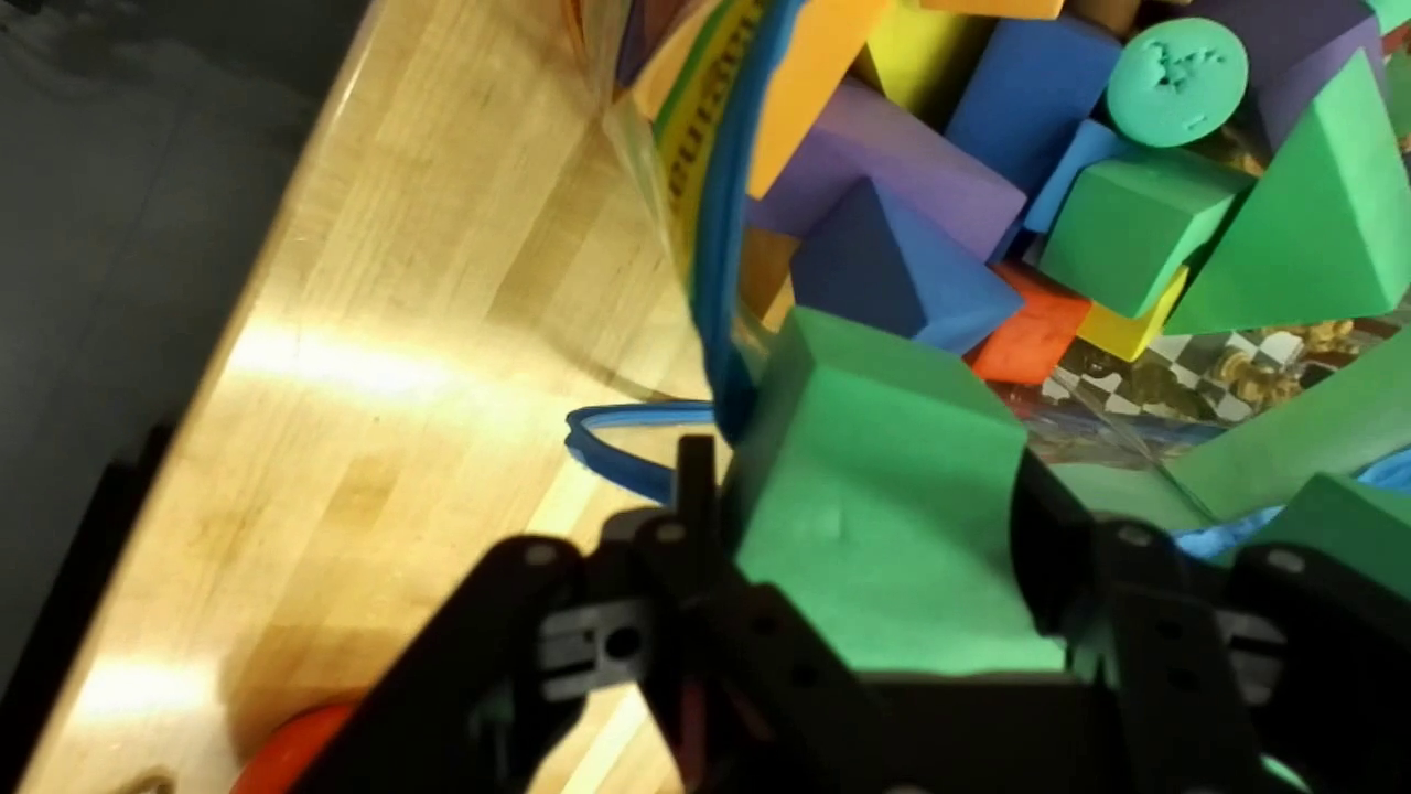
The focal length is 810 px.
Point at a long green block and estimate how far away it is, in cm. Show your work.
Pixel: (882, 551)
Endpoints: (737, 491), (1011, 494)
Apparent size = sqrt((1011 - 737)**2 + (494 - 491)**2) = 274 px
Physical size ~ 4.6 cm
Distance = focal length * physical size / apparent size = 810 * 4.6 / 274 = 13.6 cm
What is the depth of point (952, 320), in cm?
22.3
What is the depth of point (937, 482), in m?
0.133
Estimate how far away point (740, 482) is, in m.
0.149
